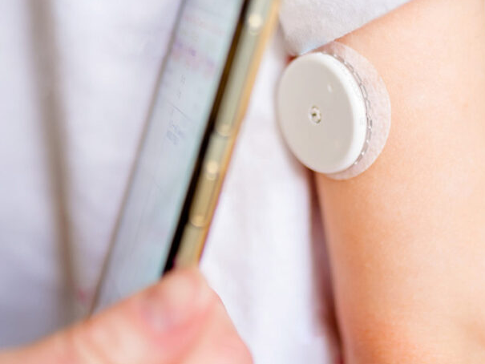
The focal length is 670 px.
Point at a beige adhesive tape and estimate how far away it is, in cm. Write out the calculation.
Position in the image: (333, 111)
Edges: (318, 48), (349, 176)
Apparent size = √((349 − 318)² + (176 − 48)²) = 132 px
True size ≈ 4.1 cm
Depth = focal length × true size ÷ apparent size = 670 × 4.1 ÷ 132 = 20.8 cm
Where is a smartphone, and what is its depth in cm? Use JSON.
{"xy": [193, 116], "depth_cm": 19.2}
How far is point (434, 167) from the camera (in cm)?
19.9
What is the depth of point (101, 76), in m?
0.270
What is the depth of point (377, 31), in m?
0.199
